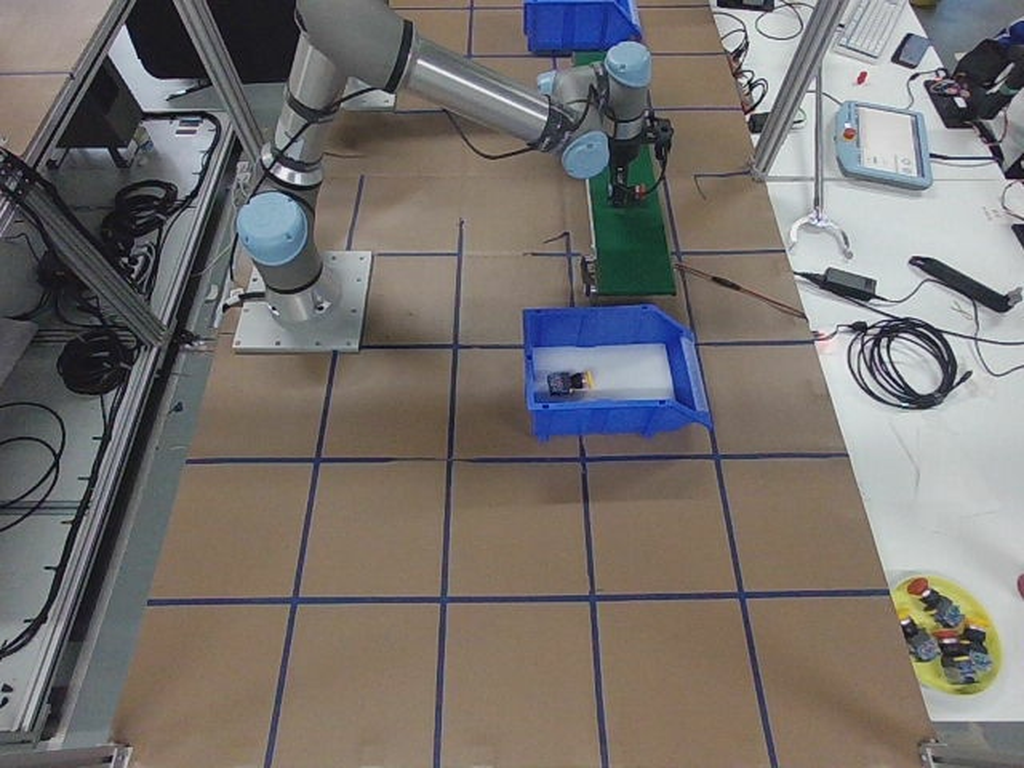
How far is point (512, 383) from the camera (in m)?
1.137
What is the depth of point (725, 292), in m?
1.238
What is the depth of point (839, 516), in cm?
100.2
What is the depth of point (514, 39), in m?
1.692
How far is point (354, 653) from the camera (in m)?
0.908
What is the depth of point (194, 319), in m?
2.195
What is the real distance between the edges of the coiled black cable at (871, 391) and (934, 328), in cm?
22.1
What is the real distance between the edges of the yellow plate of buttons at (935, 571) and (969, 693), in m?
0.183
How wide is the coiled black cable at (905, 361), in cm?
21.5
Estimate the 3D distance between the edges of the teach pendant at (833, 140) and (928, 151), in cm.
24.1
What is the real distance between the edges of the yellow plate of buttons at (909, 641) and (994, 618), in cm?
16.4
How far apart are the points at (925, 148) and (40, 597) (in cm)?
260.0
